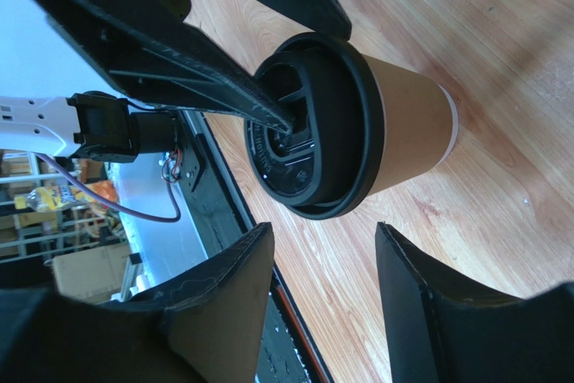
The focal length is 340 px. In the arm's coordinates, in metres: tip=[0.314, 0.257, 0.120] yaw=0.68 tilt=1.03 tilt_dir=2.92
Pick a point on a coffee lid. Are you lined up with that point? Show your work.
Coffee lid: pixel (315, 164)
Going straight down, the gripper lands at: (445, 198)
Offset right in the picture ≈ 0.000 m
Offset up in the picture ≈ 0.028 m
Picture right, in the arm's axes = (cos(yaw), sin(yaw)) = (cos(0.68), sin(0.68)) = (0.778, 0.629)
Picture up, in the arm's axes = (-sin(yaw), cos(yaw)) = (-0.629, 0.778)
Move = offset right × picture right + offset up × picture up = 0.000 × (0.778, 0.629) + 0.028 × (-0.629, 0.778) = (-0.018, 0.022) m
New position = tip + move = (0.314, 0.257) + (-0.018, 0.022) = (0.296, 0.279) m
Distance to move = √((-0.018)² + 0.022²) = 0.028 m
Lined up (within 0.02 m)? 0.028 ≥ 0.02, so no
